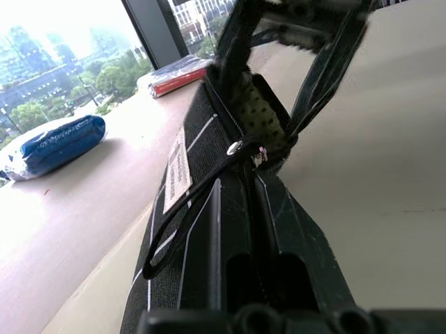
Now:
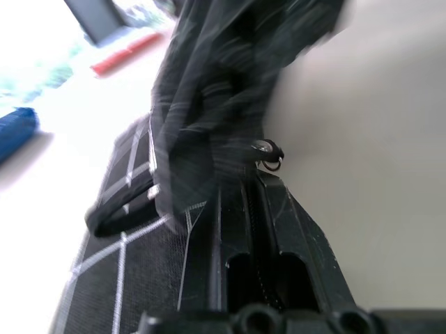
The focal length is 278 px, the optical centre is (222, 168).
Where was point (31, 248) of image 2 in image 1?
[102, 246]
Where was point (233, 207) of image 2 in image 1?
on the gripper
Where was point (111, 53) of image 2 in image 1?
[173, 77]
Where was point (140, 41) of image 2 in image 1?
[200, 69]
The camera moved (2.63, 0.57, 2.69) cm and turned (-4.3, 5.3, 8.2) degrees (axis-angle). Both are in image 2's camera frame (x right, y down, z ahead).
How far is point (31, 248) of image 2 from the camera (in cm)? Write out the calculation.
Match in image 1: (102, 246)
Lens distortion: small
Corrected for the turn = (102, 246) rotated by (4.3, -5.3, -8.2) degrees = (85, 245)
Parallax in x = 85 − 31 = 54 px
Pixels from centre = 85 − 222 = -137 px
Depth = (focal length × move right − pixels from centre × move ahead) ÷ parallax = (278 × 2.63 − (-137) × 2.69) ÷ 54 = (731.14 − (-368.53)) ÷ 54 = 1099.67 ÷ 54 = 20.4 cm
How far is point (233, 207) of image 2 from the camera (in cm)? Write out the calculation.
Match in image 1: it moves with the camera, so can't triangulate
Depth ≈ 7.0 cm
